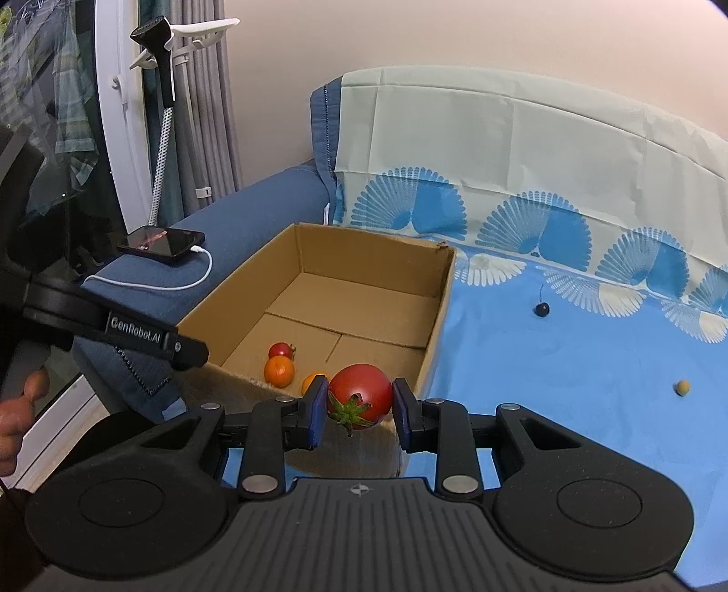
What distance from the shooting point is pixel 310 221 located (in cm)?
70.0

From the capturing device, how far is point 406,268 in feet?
1.818

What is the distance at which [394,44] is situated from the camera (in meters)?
0.706

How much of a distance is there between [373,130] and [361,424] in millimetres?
731

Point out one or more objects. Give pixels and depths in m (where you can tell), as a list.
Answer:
- open cardboard box (437, 309)
- dark cherry (542, 309): 0.550 m
- red tomato (362, 392): 0.129 m
- small red fruit (280, 351): 0.435 m
- small tan fruit (681, 387)
- phone (162, 243): 0.447 m

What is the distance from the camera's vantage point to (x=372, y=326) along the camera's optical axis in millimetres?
515

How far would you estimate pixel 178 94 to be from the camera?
66.9cm

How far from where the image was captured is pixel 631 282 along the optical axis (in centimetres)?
60.7

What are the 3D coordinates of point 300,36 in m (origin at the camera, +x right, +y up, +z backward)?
(-0.181, 0.796, -0.766)

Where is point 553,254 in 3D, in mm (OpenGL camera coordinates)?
(428, 112, -667)

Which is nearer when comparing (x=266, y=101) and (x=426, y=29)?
(x=426, y=29)

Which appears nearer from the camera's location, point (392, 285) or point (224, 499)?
point (224, 499)

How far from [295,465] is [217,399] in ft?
0.357

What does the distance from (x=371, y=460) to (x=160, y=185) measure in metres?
0.838

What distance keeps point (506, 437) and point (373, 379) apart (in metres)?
0.066

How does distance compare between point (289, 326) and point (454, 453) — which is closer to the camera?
point (454, 453)

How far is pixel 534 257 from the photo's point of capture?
0.687 meters

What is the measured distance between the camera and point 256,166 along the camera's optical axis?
1.087 m
